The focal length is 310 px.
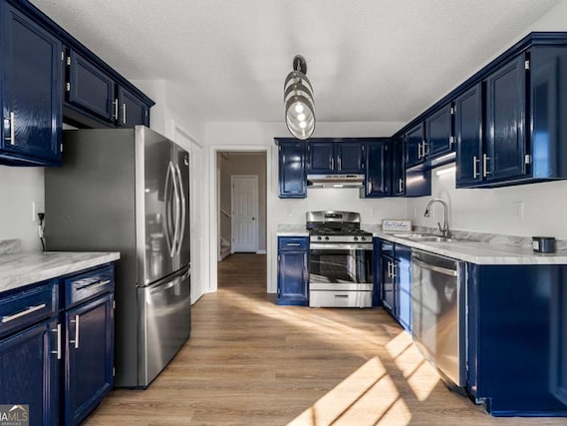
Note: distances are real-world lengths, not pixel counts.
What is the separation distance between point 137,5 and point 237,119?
8.19 feet

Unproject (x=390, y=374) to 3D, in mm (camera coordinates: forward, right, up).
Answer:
(2319, 793, -1201)

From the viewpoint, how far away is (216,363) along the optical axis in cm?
248

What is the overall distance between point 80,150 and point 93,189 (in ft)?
0.88

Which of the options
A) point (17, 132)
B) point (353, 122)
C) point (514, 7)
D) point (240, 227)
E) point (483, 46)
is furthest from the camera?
point (240, 227)

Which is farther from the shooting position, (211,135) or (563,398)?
(211,135)

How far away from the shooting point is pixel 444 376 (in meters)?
2.17

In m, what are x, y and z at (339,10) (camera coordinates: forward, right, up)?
(2.00, 0.36, 1.30)

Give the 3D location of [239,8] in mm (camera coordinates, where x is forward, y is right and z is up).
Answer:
(1994, -280, 1304)

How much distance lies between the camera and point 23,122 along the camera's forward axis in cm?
168

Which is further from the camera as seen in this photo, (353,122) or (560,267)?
(353,122)

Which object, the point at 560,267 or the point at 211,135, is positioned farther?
the point at 211,135

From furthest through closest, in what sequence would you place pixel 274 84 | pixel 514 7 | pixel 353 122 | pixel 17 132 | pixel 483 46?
pixel 353 122 → pixel 274 84 → pixel 483 46 → pixel 514 7 → pixel 17 132

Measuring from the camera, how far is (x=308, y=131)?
86.7 inches

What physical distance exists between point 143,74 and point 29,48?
1308 mm

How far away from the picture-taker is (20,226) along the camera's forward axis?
2038 millimetres

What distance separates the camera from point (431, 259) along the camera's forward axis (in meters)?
2.29

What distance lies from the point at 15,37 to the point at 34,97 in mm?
294

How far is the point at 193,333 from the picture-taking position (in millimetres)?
3075

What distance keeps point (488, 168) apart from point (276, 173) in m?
2.87

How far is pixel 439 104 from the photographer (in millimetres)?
2867

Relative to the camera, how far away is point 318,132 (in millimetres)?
4589

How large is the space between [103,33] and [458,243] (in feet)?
10.4
